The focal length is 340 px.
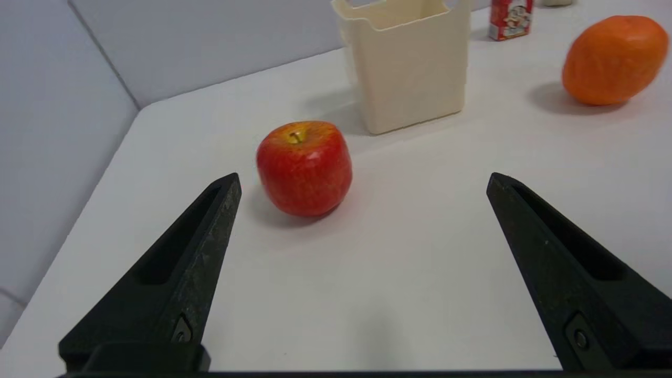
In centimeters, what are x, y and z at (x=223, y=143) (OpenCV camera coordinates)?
(-14.0, -6.0, 42.4)

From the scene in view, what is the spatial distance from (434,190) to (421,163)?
0.128 feet

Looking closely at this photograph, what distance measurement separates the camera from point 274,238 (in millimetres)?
279

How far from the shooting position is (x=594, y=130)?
0.299 meters

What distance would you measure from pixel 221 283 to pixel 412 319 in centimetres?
14.2

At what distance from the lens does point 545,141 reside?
0.302 m

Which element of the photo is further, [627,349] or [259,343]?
[259,343]

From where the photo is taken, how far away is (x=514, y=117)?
33.8 cm

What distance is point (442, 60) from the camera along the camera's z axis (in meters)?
0.318

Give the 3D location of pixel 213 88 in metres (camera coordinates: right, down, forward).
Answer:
(-0.210, -0.177, 0.581)

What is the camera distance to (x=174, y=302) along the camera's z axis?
0.237 ft

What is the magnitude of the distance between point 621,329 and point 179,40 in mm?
626

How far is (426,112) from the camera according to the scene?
352 mm

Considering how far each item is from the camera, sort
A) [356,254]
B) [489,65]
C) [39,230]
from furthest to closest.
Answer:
[489,65] > [39,230] > [356,254]

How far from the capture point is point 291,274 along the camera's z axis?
0.248 meters

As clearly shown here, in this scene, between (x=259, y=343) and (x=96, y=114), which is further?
(x=96, y=114)

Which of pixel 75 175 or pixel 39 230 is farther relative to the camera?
pixel 75 175

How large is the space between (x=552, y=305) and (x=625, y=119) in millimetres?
311

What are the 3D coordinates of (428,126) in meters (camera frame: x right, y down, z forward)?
(0.098, -0.068, 0.356)

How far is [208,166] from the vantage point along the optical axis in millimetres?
390

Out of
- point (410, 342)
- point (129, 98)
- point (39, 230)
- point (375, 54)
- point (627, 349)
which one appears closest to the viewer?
point (627, 349)

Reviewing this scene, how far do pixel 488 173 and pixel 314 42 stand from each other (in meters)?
0.427

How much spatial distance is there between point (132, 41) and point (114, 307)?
0.588 meters
